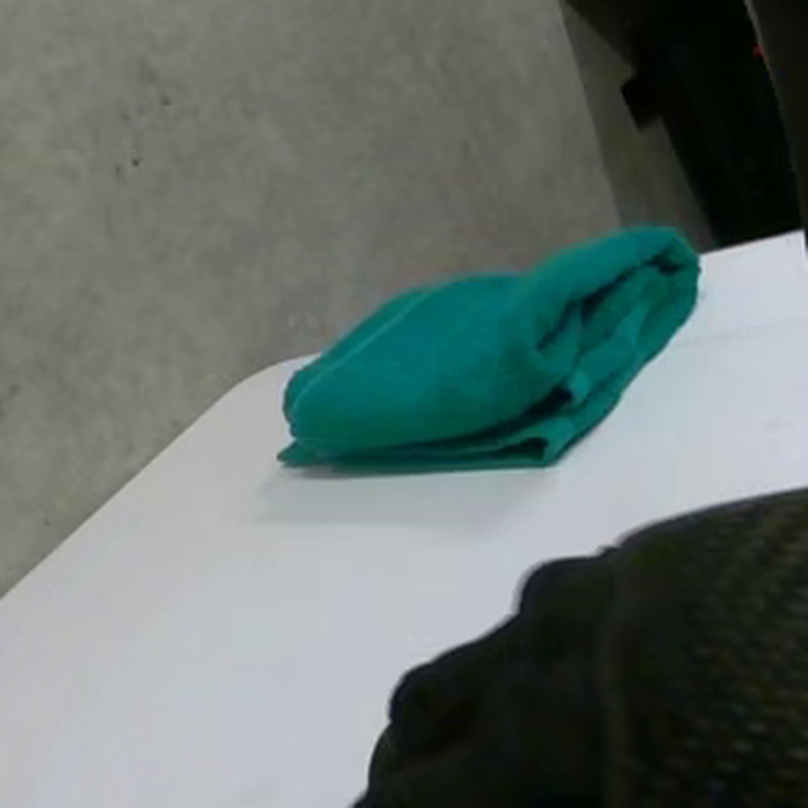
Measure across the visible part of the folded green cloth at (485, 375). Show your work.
True span ≈ 23.7 cm
Opposite edges: (289, 431), (686, 319)
Span in the image = sqrt((686 - 289)^2 + (431 - 319)^2) = 412 px
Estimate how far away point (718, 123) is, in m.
1.790
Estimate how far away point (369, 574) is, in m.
0.518
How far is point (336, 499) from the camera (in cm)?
61.8
